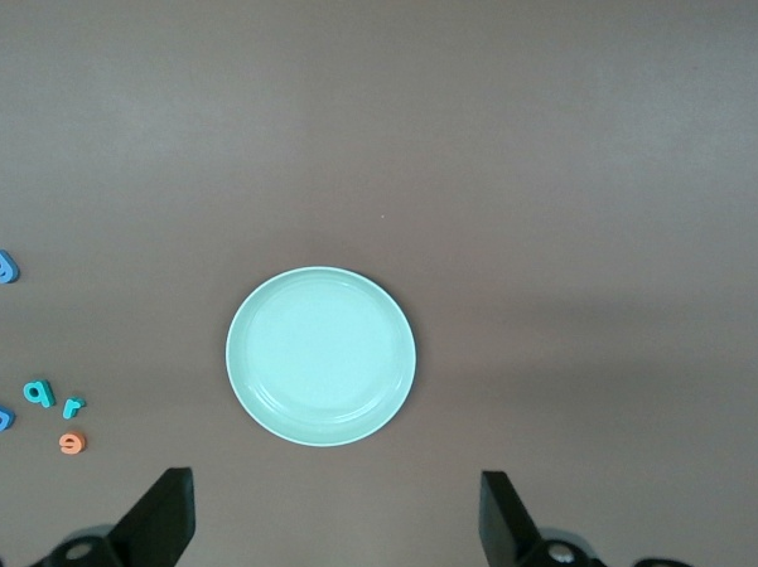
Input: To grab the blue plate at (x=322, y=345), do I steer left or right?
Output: left
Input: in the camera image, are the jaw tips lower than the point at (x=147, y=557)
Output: no
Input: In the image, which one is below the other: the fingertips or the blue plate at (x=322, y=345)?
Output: the fingertips
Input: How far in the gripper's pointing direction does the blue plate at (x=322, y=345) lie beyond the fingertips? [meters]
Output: 0.366 m
